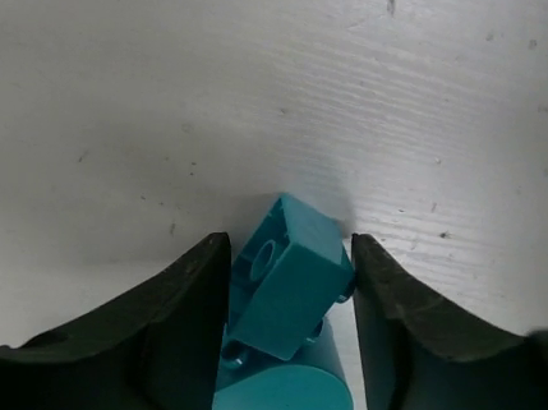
the camera and the point at <30, 220> less than 9 inches apart?
Yes
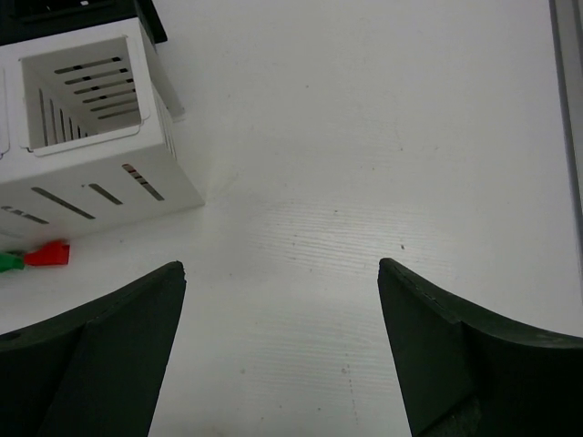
the camera and the point at <238, 23> less than 32 inches apart?
Yes
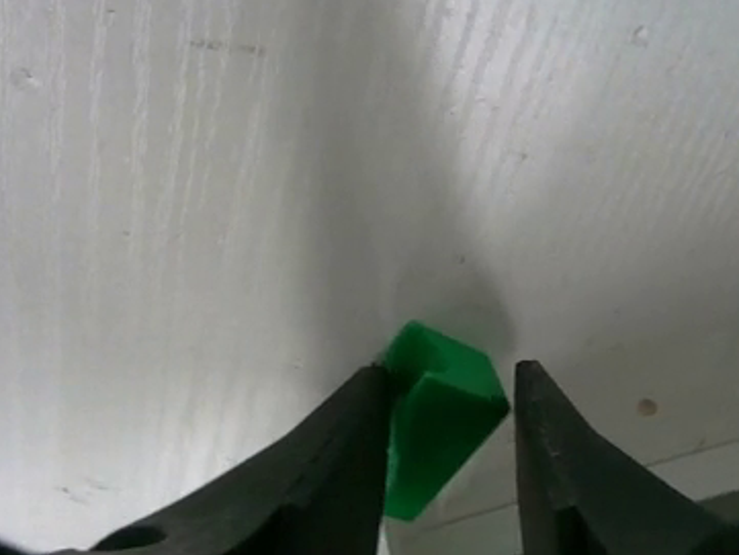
the camera and the point at <451, 189> less than 8 inches apart?
Yes
